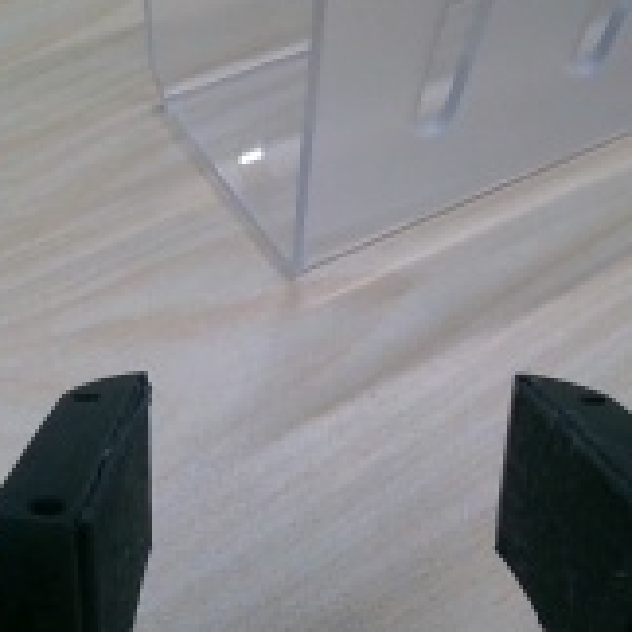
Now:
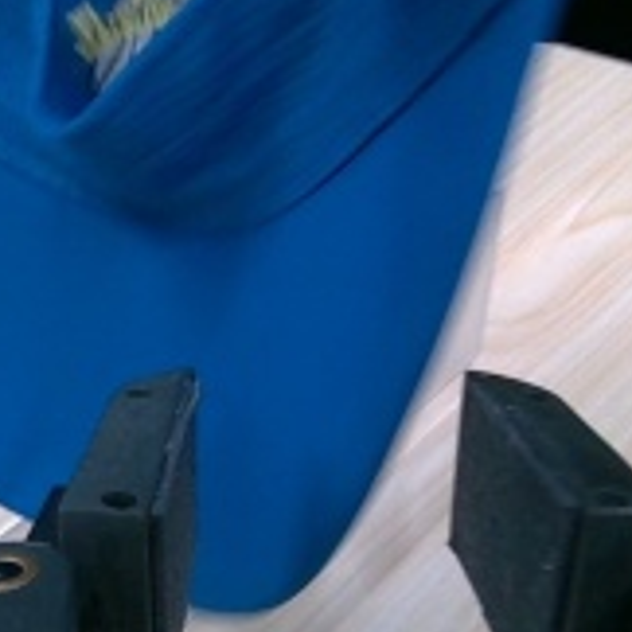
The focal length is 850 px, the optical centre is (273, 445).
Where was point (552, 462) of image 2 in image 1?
on the gripper
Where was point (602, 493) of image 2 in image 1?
on the gripper
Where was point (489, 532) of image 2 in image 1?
on the gripper
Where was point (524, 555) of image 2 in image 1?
on the gripper
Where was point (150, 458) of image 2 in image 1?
on the gripper
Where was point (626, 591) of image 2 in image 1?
on the gripper
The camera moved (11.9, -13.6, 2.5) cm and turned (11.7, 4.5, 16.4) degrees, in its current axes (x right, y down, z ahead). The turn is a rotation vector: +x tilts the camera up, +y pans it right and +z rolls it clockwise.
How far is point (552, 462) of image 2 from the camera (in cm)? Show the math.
Match in image 1: it moves with the camera, so can't triangulate
Estimated depth ≈ 8.7 cm
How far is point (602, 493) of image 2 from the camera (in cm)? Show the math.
Match in image 1: it moves with the camera, so can't triangulate
Estimated depth ≈ 8.1 cm
